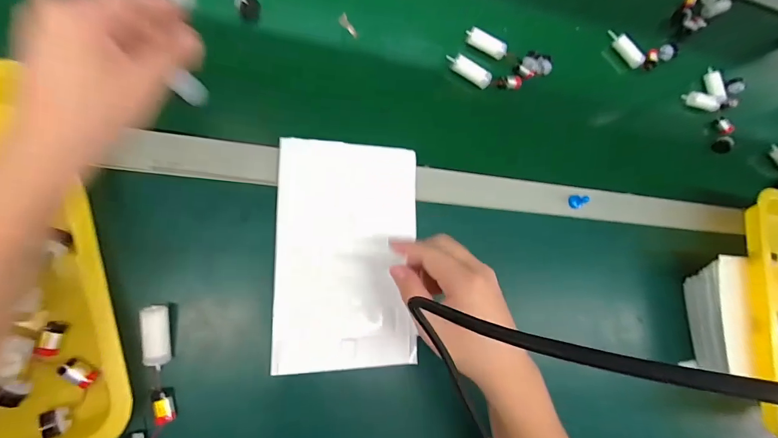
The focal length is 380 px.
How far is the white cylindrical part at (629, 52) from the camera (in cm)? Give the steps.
Endpoints: (609, 29), (641, 66)
Actual span ≈ 7.5 cm
Apparent span = sqrt((641 - 609)^2 + (66 - 29)^2) = 49 px
Distance from the camera = focal length * actual span / apparent span = 380 * 7.5 / 49 = 58.2 cm
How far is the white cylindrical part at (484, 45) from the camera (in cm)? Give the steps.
Endpoints: (466, 32), (506, 54)
Actual span ≈ 6.1 cm
Apparent span = sqrt((506 - 466)^2 + (54 - 32)^2) = 46 px
Distance from the camera = focal length * actual span / apparent span = 380 * 6.1 / 46 = 50.4 cm
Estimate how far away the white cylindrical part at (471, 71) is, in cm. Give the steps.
Endpoints: (446, 56), (490, 84)
Actual span ≈ 6.7 cm
Apparent span = sqrt((490 - 446)^2 + (84 - 56)^2) = 52 px
Distance from the camera = focal length * actual span / apparent span = 380 * 6.7 / 52 = 49.0 cm
